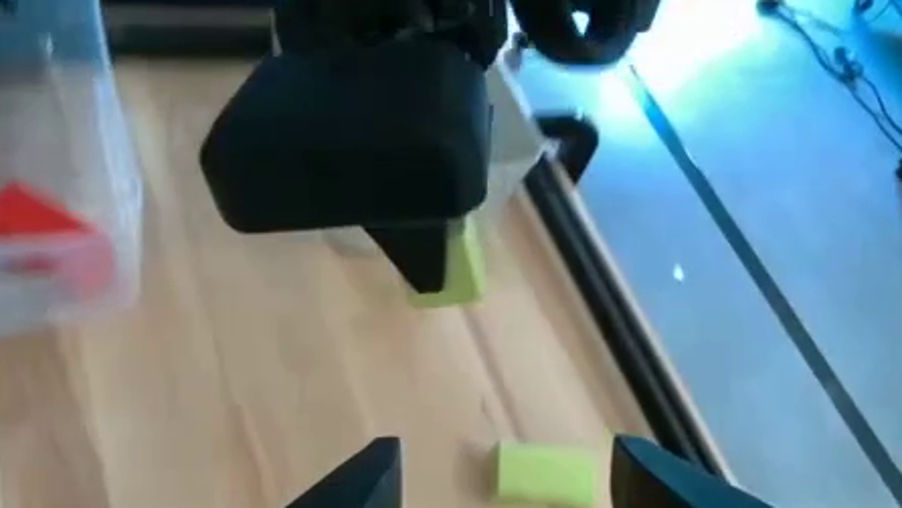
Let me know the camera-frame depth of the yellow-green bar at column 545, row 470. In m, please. 0.381
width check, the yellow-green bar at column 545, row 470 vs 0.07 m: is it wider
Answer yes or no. No
